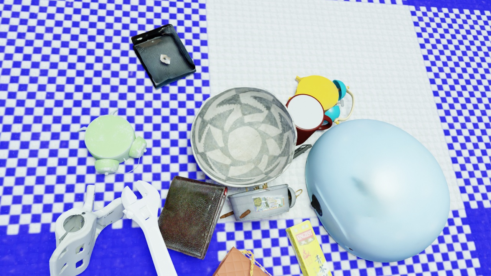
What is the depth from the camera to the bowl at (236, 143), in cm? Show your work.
Edge pixels: (190, 136), (296, 136)
True span parallel to the image plane ≈ 18.6 cm
Span in pixels = 296 - 190 = 106 px
Focal length ≈ 350 px
Distance from the camera = focal length * true span / span in pixels = 350 * 18.6 / 106 = 61.4 cm
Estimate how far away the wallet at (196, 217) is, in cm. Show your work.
Edge pixels: (201, 181), (177, 251)
True span parallel to the image plane ≈ 12.2 cm
Span in pixels = sqrt((201 - 177)^2 + (251 - 181)^2) = 74 px
Distance from the camera = focal length * true span / span in pixels = 350 * 12.2 / 74 = 57.7 cm
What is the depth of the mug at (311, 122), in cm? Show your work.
Edge pixels: (292, 96), (313, 133)
True span parallel to the image plane ≈ 8.0 cm
Span in pixels = sqrt((313 - 292)^2 + (133 - 96)^2) = 43 px
Distance from the camera = focal length * true span / span in pixels = 350 * 8.0 / 43 = 65.1 cm
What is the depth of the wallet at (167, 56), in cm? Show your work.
Edge pixels: (148, 31), (176, 80)
True span parallel to the image plane ≈ 11.1 cm
Span in pixels = sqrt((176 - 148)^2 + (80 - 31)^2) = 56 px
Distance from the camera = focal length * true span / span in pixels = 350 * 11.1 / 56 = 69.4 cm
